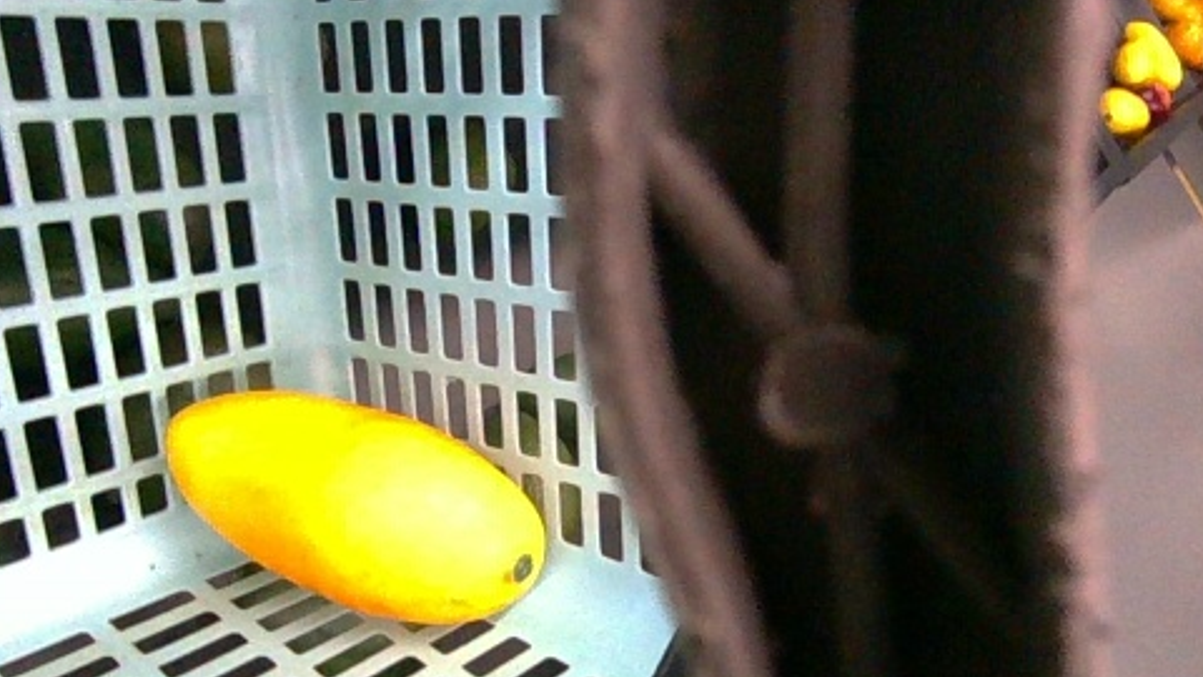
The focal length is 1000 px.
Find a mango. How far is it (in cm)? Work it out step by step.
Location: (354, 505)
Edges: (172, 420), (534, 581)
Size in pixels = √((534 − 172)² + (581 − 420)²) = 396 px
Real size ≈ 11.8 cm
Depth = focal length × real size ÷ size in pixels = 1000 × 11.8 ÷ 396 = 29.8 cm
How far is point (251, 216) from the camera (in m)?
0.310
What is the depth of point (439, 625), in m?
0.288
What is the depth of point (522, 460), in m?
0.299
